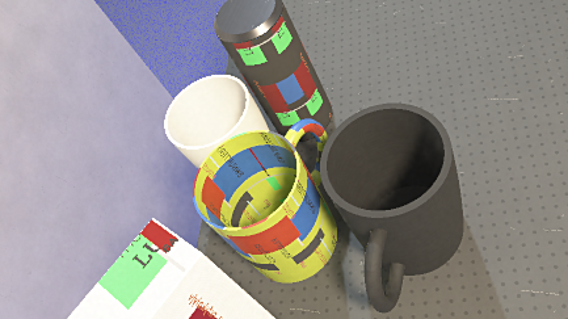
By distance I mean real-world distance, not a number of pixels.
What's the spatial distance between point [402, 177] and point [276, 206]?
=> 10.4 cm
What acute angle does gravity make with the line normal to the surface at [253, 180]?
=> 89°
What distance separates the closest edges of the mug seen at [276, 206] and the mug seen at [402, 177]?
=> 1.4 cm
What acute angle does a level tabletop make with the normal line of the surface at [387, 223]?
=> 1°
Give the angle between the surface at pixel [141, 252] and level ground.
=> 0°
